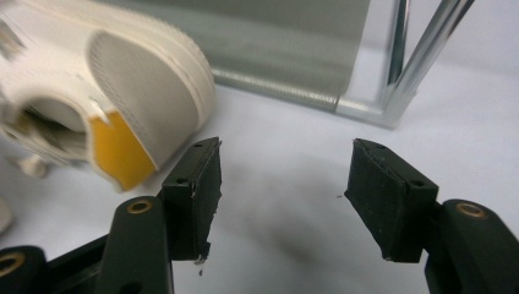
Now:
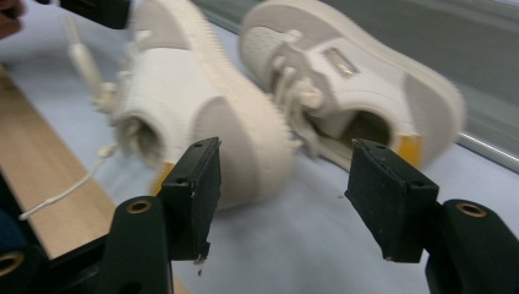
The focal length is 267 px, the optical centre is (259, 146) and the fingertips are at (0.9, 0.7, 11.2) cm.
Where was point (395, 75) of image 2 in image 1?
[81, 38]
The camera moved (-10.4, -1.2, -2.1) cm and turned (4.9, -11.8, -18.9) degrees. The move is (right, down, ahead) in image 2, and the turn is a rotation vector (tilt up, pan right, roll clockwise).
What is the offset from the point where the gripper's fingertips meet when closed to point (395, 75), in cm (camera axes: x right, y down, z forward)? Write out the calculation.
Same point in image 1: (81, 38)
Lens distortion: small
With the camera's turn undone = (81, 38) rotated by (-4.9, 11.8, 18.9) degrees = (189, 35)
Parallax in x = 189 - 395 = -206 px
Pixels from centre = 189 - 259 = -70 px
Depth = (focal length · move right - pixels from centre · move ahead) / parallax = (267 · (-10.4) - (-70) · (-2.1)) / (-206) = (-2776.8 - 147) / (-206) = -2923.8 / (-206) = 14.2 cm
Right of the camera = (x - centre x) · depth / focal length = (395 - 259) · 14.2 / 267 = 7.2 cm
Down from the camera = (y - centre y) · depth / focal length = (75 - 146) · 14.2 / 267 = -3.8 cm
Offset = (right, down, depth) - fingertips = (7.2, -3.8, 14.2) - (0.9, 0.7, 11.2) = (6.3, -4.5, 3.0) cm
Would the fingertips close on that exact spot? no
